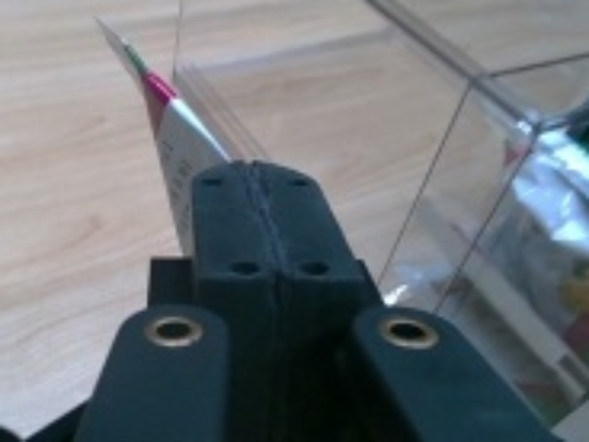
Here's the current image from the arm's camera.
Depth of the spot at (276,334) from the viewer, in inches? Just the number.
Answer: 3.3
Distance of the spot at (78,4) from the lens, in inches? Just the number.
Answer: 14.9
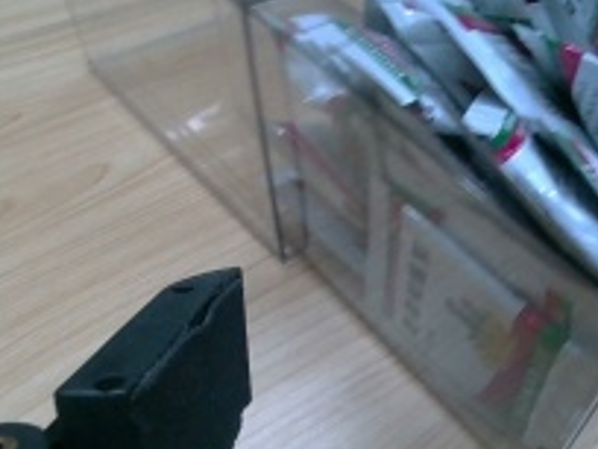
Depth of the spot at (514,327) from the viewer, in inches? Just the number.
Answer: 6.1
Distance of the spot at (54,239) from the lens, in inches? Just the number.
Answer: 11.1
